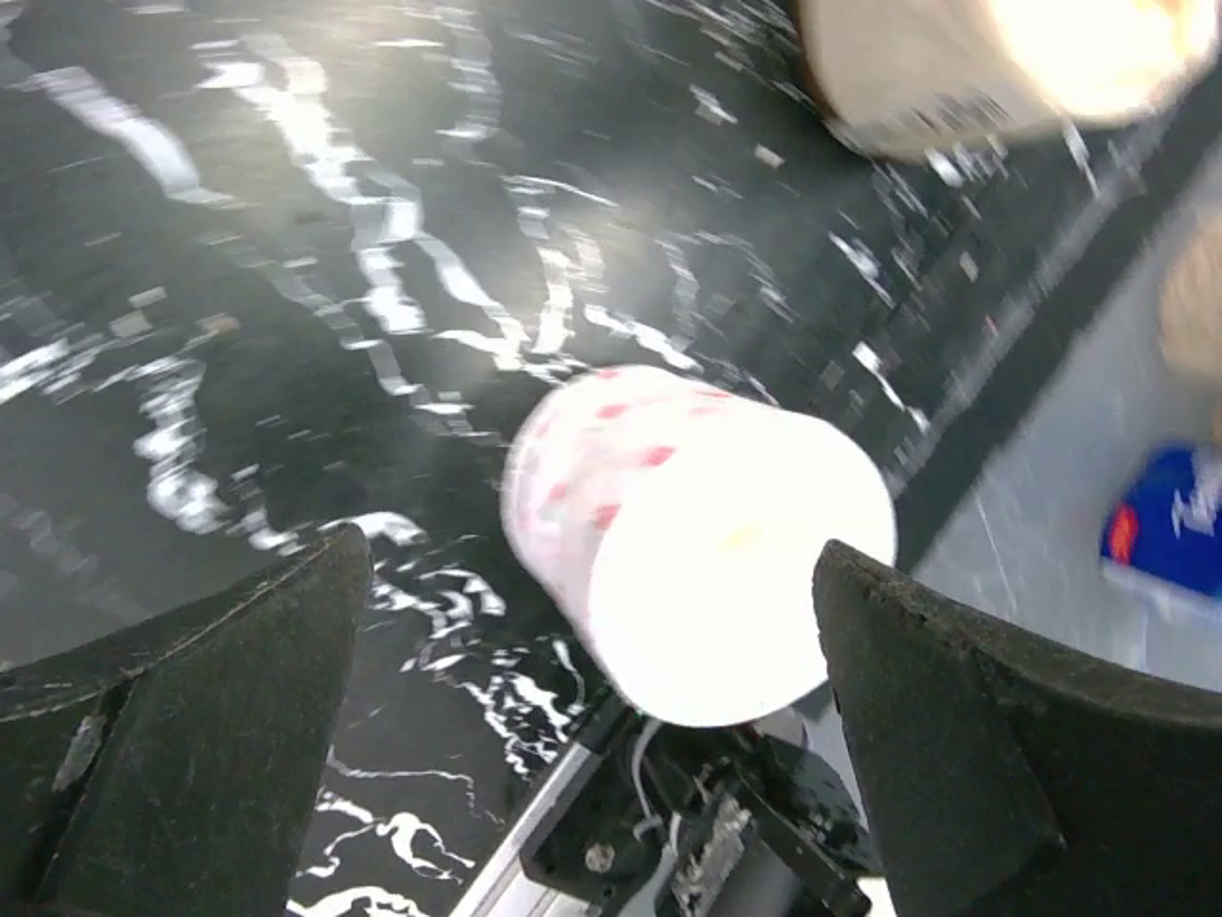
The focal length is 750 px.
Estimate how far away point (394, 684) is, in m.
0.33
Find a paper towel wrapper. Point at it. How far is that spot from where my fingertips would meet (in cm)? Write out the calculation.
Where the fingertips would meet: pixel (588, 558), depth ≈ 14.9 cm
Paper towel wrapper: pixel (673, 507), depth ≈ 22.4 cm
Ahead = object depth - fingertip depth = 22.4 - 14.9 = 7.5 cm
Right of the fingertips ≈ 2.4 cm
Down from the fingertips ≈ -0.6 cm
Distance = √(ahead² + right² + down²) = √(7.5² + 2.4² + (-0.6)²) = 7.9 cm
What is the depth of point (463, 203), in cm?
29.3
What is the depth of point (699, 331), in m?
0.34
